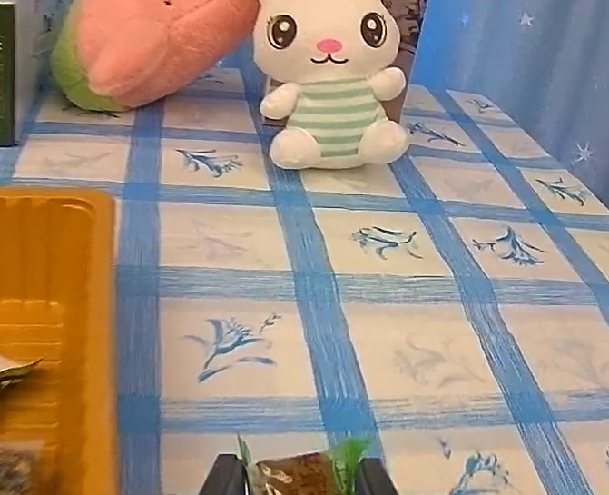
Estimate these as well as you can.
Which is further off, the spot at pixel column 399, row 226 or the spot at pixel column 553, row 329?
That's the spot at pixel column 399, row 226.
What is the depth value of the spot at pixel column 231, row 321? A rough figure will do.
Maybe 414mm.
What's the distance from my viewpoint to the spot at pixel column 12, row 113? A rough figure will do.
I'd say 531mm.
The spot at pixel column 121, row 42 vs the spot at pixel column 557, row 15: is the first one nearer the camera? Yes or no?
Yes
In this picture, how far from the camera is the spot at pixel column 125, row 74? A rough figure will do.
The depth is 556mm.
How far apart are the spot at pixel column 553, row 329 and the spot at pixel column 231, row 321 in real space, point to point? A rough figure will do.
About 230mm.
